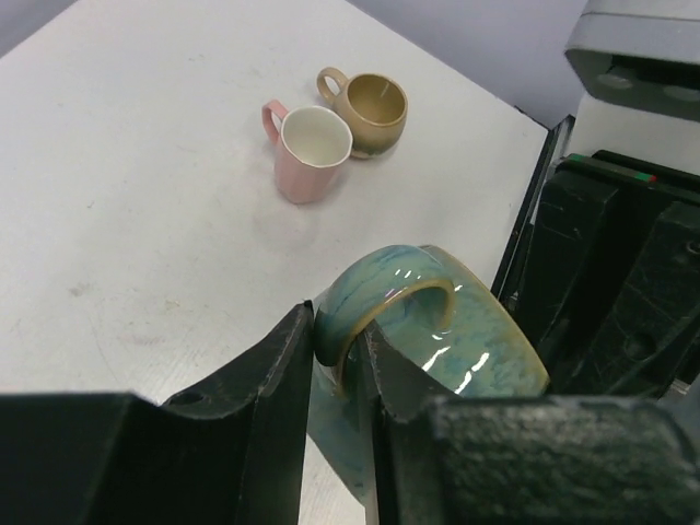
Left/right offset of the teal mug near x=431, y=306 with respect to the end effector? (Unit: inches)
1.3 inches right.
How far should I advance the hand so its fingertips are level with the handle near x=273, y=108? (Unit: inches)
14.6 inches.
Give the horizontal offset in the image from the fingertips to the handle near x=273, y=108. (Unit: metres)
0.086 metres left.
